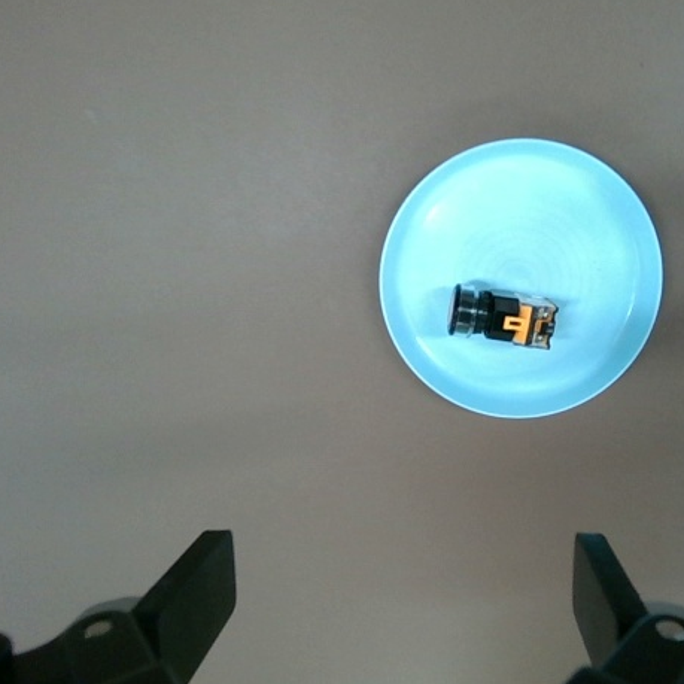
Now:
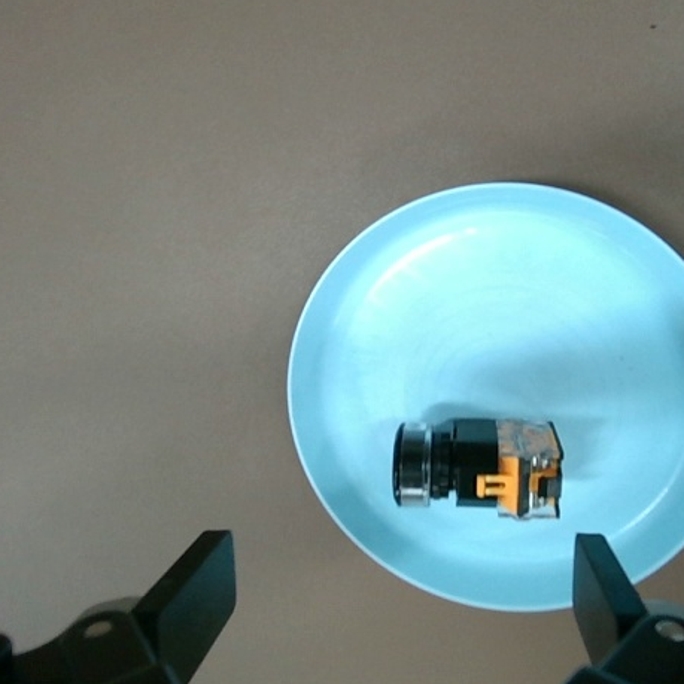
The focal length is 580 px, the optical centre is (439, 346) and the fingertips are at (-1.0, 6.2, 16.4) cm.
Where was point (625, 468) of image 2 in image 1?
[588, 332]
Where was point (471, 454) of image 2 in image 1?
[503, 302]
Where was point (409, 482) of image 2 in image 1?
[462, 319]
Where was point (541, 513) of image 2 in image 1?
[539, 345]
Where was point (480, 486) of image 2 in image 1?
[506, 323]
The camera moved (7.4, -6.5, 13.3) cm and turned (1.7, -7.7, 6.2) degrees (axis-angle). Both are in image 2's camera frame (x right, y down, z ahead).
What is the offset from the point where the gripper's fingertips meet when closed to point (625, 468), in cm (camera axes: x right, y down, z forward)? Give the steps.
Same point in image 1: (588, 332)
Lens distortion: small
Corrected for the turn = (588, 332) rotated by (-1.7, 7.7, -6.2) degrees = (673, 328)
Disparity in y = 328 - 468 = -140 px
Pixels from centre = 328 - 346 = -18 px
Depth = (focal length · move down - pixels from centre · move ahead) / disparity = (580 · (-6.5) - (-18) · 13.3) / (-140) = (-3770 - (-239.4)) / (-140) = -3530.6 / (-140) = 25.2 cm
Right of the camera = (x - centre x) · depth / focal length = (625 - 439) · 25.2 / 580 = 8.1 cm
Down from the camera = (y - centre y) · depth / focal length = (468 - 346) · 25.2 / 580 = 5.3 cm
Offset = (right, down, depth) - fingertips = (8.1, 5.3, 25.2) - (-1.0, 6.2, 16.4) = (9.1, -0.9, 8.8) cm
Between the fingers? no
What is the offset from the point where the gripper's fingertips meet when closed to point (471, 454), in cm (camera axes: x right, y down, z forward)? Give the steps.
Same point in image 1: (503, 302)
Lens distortion: small
Corrected for the turn = (503, 302) rotated by (-1.7, 7.7, -6.2) degrees = (579, 307)
Disparity in y = 307 - 454 = -147 px
Pixels from centre = 307 - 346 = -39 px
Depth = (focal length · move down - pixels from centre · move ahead) / disparity = (580 · (-6.5) - (-39) · 13.3) / (-147) = (-3770 - (-518.7)) / (-147) = -3251.3 / (-147) = 22.1 cm
Right of the camera = (x - centre x) · depth / focal length = (471 - 439) · 22.1 / 580 = 1.2 cm
Down from the camera = (y - centre y) · depth / focal length = (454 - 346) · 22.1 / 580 = 4.1 cm
Offset = (right, down, depth) - fingertips = (1.2, 4.1, 22.1) - (-1.0, 6.2, 16.4) = (2.2, -2.1, 5.7) cm
Between the fingers? no
